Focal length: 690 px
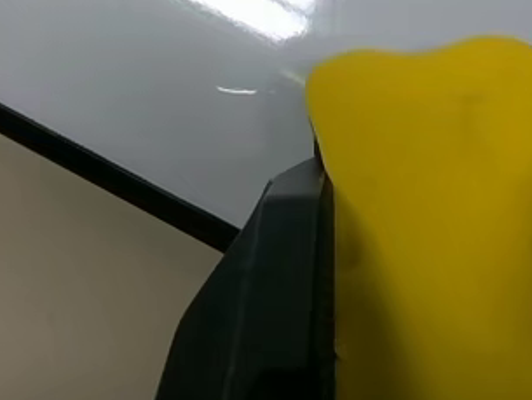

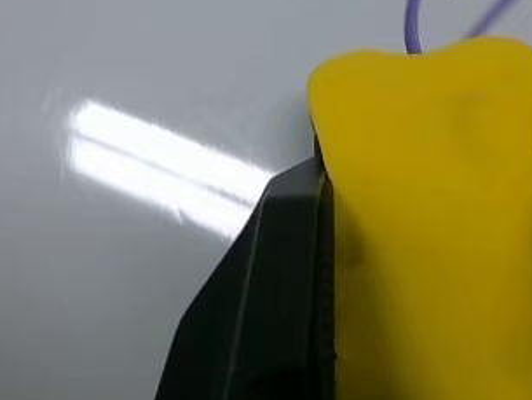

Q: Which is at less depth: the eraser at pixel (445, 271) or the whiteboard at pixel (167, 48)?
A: the eraser
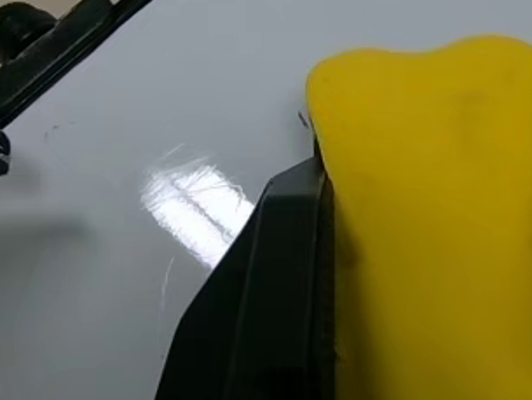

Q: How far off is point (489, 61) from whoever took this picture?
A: 10 centimetres
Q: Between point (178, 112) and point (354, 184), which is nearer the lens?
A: point (354, 184)
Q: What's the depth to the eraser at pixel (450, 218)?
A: 9 centimetres
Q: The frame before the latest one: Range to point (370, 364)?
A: 9 centimetres
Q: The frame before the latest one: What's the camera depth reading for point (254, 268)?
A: 8 centimetres
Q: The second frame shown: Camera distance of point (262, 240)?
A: 8 centimetres
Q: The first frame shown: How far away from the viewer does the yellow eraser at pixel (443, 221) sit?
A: 9 centimetres
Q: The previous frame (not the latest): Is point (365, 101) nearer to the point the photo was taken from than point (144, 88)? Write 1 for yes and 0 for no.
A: 1
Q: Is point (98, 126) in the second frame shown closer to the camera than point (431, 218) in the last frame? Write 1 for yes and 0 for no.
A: 0
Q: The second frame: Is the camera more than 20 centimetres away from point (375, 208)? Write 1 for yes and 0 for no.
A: 0
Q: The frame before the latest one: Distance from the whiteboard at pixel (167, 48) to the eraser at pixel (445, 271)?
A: 7 centimetres
